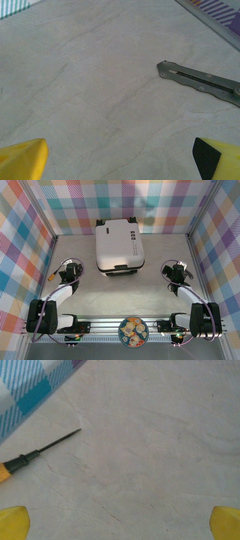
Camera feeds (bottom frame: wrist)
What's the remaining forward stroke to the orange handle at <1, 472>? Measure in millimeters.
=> 109mm.
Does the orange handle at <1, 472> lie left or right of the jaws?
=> Left.
